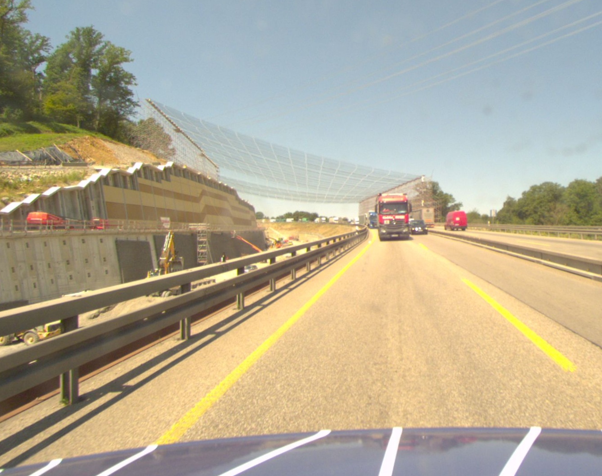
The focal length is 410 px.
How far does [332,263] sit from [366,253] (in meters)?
4.57

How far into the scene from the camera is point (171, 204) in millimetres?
87295

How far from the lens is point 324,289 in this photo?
10583 mm

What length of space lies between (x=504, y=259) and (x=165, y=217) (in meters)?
63.6

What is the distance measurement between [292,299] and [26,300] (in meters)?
42.9

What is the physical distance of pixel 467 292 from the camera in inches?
341

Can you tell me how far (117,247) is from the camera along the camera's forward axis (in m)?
59.2

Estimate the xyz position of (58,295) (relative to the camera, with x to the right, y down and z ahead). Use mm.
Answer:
(-23616, 5822, 50032)

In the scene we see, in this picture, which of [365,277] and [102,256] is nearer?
[365,277]

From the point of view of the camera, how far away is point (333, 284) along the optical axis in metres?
11.2

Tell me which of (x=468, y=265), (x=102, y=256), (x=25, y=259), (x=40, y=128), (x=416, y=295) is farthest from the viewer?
(x=40, y=128)

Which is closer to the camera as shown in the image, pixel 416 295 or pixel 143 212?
pixel 416 295

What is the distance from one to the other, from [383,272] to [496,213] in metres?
40.6

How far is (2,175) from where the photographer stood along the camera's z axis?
59.1m

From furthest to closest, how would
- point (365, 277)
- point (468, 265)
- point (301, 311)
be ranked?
point (468, 265) > point (365, 277) > point (301, 311)

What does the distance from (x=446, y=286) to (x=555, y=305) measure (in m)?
3.15

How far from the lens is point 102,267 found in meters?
56.4

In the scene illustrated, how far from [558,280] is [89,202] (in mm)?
62812

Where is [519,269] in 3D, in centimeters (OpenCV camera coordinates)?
(706, 104, 1183)

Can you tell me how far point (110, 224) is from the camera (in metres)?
65.3

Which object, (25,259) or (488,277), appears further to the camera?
(25,259)

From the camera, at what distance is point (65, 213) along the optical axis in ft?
190

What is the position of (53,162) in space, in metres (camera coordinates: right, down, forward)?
(-36.50, -11.93, 74.94)
